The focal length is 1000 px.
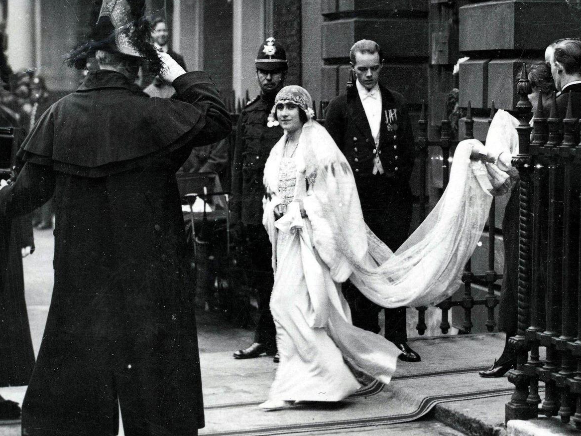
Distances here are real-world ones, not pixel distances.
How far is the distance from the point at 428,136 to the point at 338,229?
3.35 meters

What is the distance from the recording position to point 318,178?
580 cm

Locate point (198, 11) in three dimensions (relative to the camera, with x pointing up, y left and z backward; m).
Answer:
(3.37, 1.50, -16.42)

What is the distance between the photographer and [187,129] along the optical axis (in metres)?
3.97

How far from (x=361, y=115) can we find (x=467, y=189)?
109cm

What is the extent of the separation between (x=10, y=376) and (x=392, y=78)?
5270 millimetres

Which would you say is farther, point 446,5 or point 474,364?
point 446,5

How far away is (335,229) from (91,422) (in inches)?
84.5

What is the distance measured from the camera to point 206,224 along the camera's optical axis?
898 centimetres

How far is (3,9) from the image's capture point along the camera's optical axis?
18.0ft

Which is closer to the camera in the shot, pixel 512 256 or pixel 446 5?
pixel 512 256

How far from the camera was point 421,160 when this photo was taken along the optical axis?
22.9 ft

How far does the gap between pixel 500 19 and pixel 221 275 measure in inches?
129

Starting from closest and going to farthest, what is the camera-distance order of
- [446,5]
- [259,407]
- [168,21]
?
1. [259,407]
2. [446,5]
3. [168,21]

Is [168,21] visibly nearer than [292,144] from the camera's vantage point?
No

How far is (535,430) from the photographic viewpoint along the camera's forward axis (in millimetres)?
4584

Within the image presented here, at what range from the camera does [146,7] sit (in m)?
4.13

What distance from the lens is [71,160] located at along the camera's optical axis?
3.94 metres

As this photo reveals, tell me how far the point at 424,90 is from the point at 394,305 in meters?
3.94

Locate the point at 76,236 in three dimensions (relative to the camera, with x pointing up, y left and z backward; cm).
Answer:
(-8, 86, -402)

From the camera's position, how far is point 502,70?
7539 millimetres

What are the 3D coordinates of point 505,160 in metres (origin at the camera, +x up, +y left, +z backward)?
(0.31, -1.18, -5.50)

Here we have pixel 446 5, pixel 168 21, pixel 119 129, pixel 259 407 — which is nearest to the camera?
pixel 119 129
